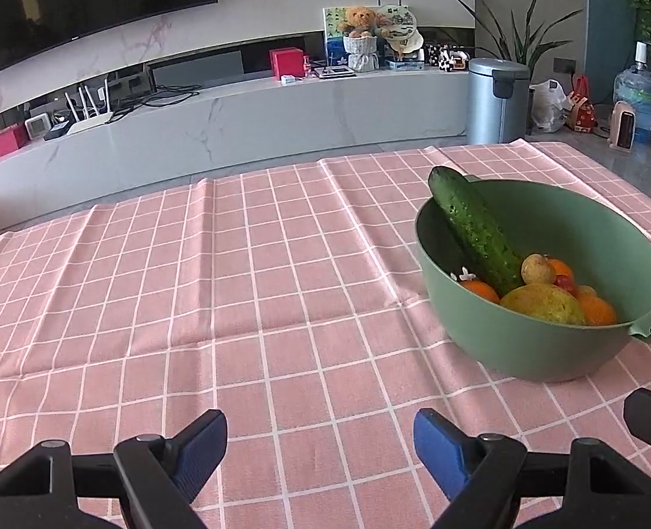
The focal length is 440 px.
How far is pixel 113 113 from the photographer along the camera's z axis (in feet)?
5.261

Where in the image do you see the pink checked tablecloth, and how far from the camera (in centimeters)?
[201, 301], 37.8 centimeters

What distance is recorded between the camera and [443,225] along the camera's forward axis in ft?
1.124

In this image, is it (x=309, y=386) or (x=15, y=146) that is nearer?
(x=309, y=386)

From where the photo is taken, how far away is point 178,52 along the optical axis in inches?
65.21

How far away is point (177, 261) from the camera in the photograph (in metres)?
0.441

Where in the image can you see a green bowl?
[542,342]

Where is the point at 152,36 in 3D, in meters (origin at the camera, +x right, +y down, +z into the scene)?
(-0.719, -0.990, 1.583)

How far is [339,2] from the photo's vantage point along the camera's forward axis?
1.674 m

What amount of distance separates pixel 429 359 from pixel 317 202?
272 millimetres

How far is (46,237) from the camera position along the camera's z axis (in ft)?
1.758

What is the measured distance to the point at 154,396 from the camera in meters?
0.293

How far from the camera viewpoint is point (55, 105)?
1613 millimetres

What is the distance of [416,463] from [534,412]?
9.0cm

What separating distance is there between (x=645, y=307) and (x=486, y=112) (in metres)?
1.461

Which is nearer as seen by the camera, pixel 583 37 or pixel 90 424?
pixel 90 424

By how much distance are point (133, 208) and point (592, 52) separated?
2.552 meters

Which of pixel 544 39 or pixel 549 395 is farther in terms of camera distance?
pixel 544 39

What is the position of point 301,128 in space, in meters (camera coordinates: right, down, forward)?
(-0.096, -0.553, 1.716)
